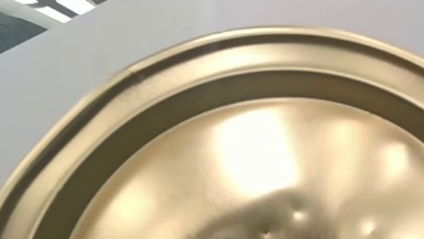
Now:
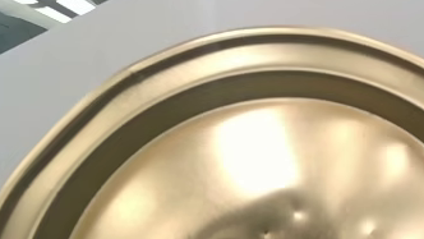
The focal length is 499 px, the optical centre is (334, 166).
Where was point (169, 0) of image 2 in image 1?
[168, 0]
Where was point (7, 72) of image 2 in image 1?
[6, 72]
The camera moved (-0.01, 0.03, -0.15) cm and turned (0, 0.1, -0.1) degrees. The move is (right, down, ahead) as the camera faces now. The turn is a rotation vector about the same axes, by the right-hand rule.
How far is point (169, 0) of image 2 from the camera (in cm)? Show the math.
In image 1: (168, 0)
Lens distortion: small
Without the rotation = (168, 0) rotated by (0, -0.1, 0.1) degrees = (167, 0)
Disparity in x = 167 - 169 = -2 px, too small to triangulate
Depth by eye ≈ 26.9 cm
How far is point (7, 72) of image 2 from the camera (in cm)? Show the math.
In image 1: (6, 72)
Lens distortion: too large to triangulate
Depth by eye ≈ 25.6 cm
